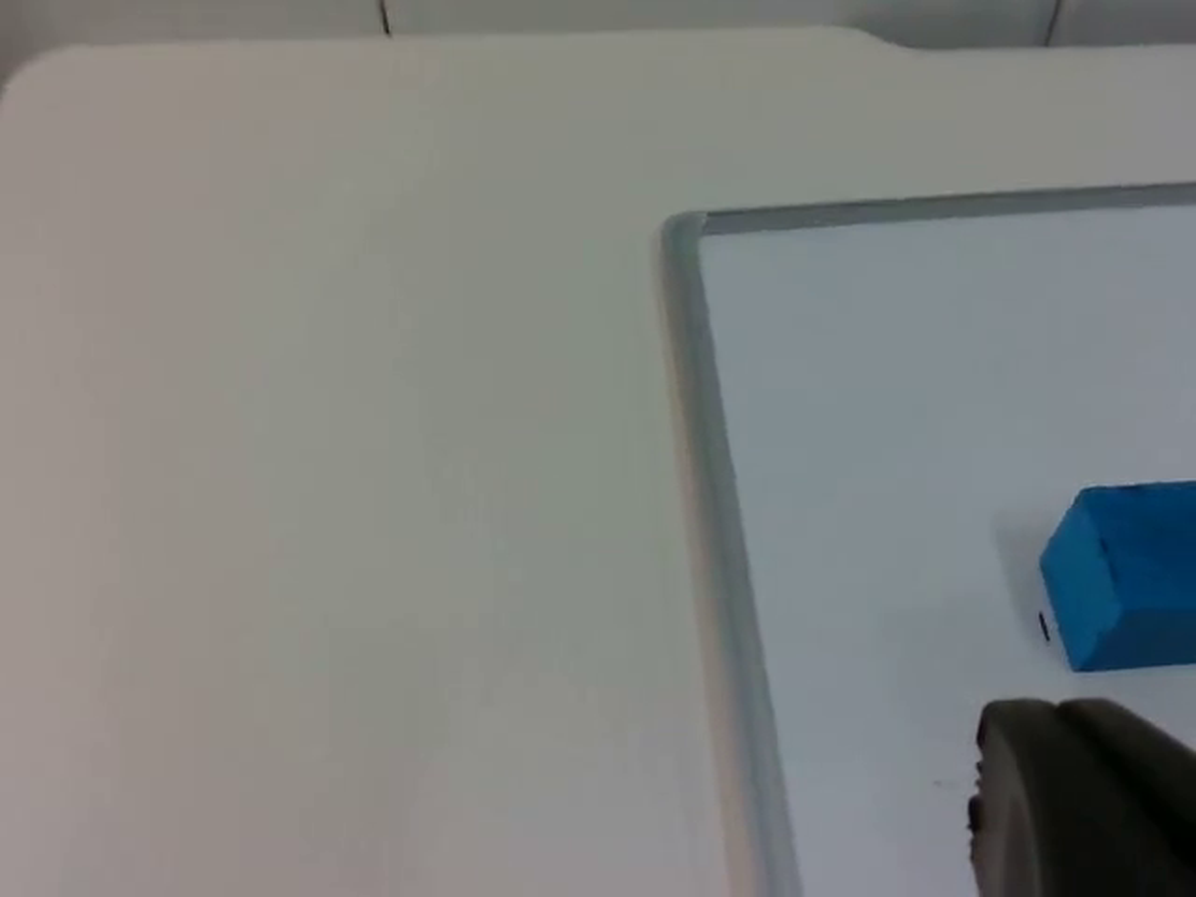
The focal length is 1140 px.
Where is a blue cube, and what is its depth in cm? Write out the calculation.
Pixel: (1125, 598)
Edges: (1117, 486), (1117, 668)
Apparent size = 668 − 486 = 182 px
Real size ≈ 6.5 cm
Depth = focal length × real size ÷ apparent size = 1140 × 6.5 ÷ 182 = 40.7 cm
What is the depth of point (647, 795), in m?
0.39
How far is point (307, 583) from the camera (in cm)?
43.6
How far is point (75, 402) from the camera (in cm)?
48.7
